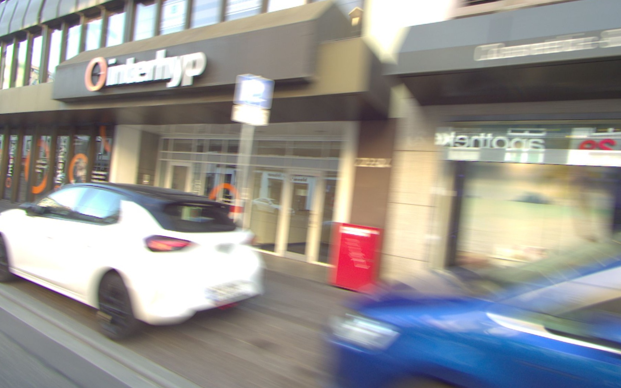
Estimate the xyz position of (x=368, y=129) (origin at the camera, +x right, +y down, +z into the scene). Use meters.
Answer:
(1.05, -1.12, 6.60)

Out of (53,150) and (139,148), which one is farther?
(53,150)

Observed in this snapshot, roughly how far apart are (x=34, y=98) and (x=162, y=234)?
31.7ft

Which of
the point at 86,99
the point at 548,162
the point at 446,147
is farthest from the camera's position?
the point at 86,99

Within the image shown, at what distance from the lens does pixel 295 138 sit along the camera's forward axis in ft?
30.2

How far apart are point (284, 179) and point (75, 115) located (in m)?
5.89

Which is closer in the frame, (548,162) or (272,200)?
(548,162)

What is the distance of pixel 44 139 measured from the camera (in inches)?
528

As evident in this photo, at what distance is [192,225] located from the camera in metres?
3.62

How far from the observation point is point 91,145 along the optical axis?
36.9ft

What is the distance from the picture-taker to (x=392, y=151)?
6.31 metres

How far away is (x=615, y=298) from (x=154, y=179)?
12029 millimetres

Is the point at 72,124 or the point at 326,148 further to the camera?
the point at 72,124

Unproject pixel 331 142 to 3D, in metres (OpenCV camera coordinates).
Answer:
(0.51, -1.20, 8.66)

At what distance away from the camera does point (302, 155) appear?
1115cm

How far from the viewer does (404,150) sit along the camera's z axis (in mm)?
6157

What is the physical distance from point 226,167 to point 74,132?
5.83 metres

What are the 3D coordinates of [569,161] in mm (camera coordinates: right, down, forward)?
(3525, -419, 4966)

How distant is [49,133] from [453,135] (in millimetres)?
14328

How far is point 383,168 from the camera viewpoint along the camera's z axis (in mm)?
6399

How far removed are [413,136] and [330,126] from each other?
1.82 metres

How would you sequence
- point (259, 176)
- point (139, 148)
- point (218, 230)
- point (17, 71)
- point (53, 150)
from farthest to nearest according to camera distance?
1. point (17, 71)
2. point (53, 150)
3. point (139, 148)
4. point (259, 176)
5. point (218, 230)

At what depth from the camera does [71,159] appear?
38.9ft
